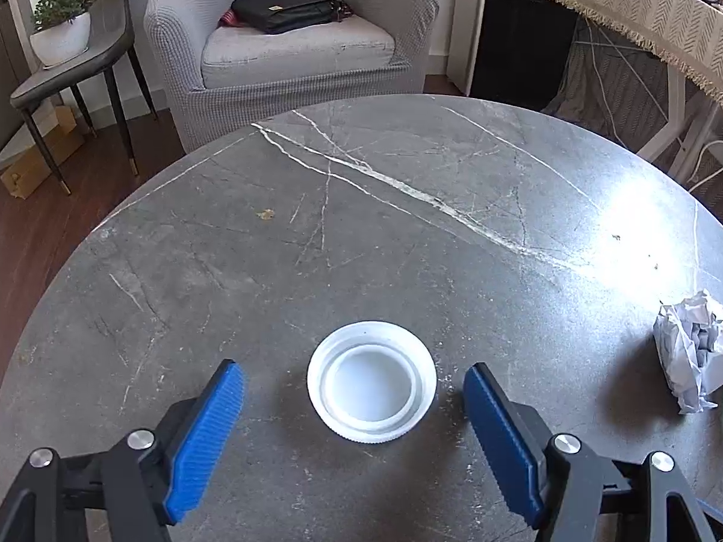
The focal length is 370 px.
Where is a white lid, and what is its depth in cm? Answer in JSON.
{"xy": [371, 391], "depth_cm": 11.8}
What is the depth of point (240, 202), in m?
0.178
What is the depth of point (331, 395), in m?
0.116
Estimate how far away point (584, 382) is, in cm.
11.8
